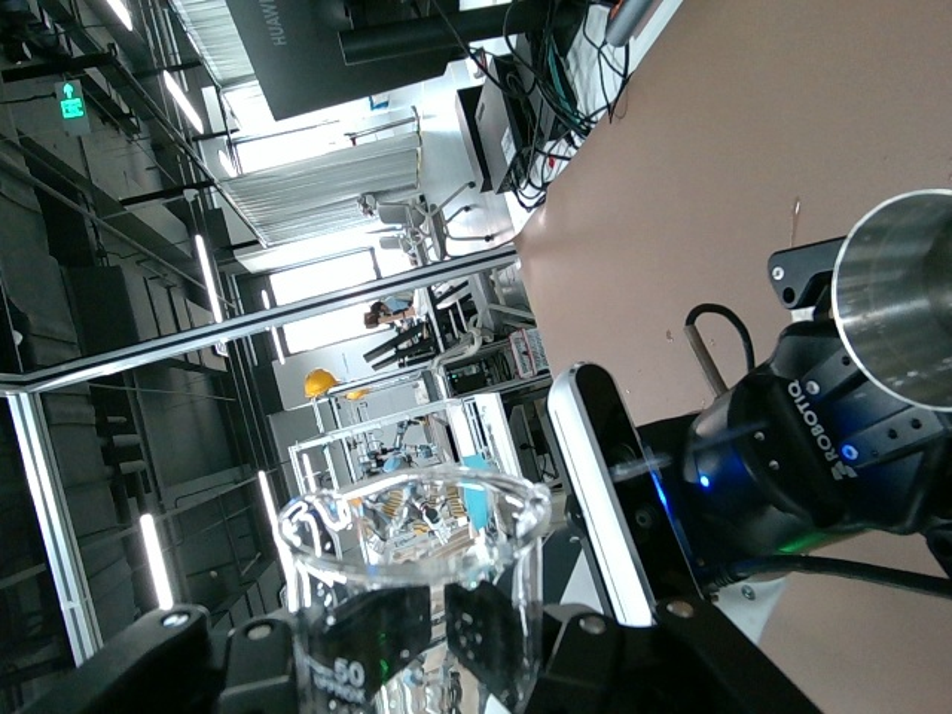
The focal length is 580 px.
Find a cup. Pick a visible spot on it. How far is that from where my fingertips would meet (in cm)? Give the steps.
Where the fingertips would meet: pixel (441, 569), depth ~ 16.4 cm
Cup: pixel (418, 564), depth ~ 10.3 cm
Ahead = object depth - fingertip depth = 10.3 - 16.4 = -6.1 cm
Right of the fingertips ~ 0.0 cm
Down from the fingertips ~ -2.3 cm
Straight-line distance = sqrt(ahead**2 + right**2 + down**2) = sqrt((-6.1)**2 + 0.0**2 + (-2.3)**2) = 6.5 cm
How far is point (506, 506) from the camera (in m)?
0.139
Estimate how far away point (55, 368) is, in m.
1.226
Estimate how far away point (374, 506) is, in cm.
14.1
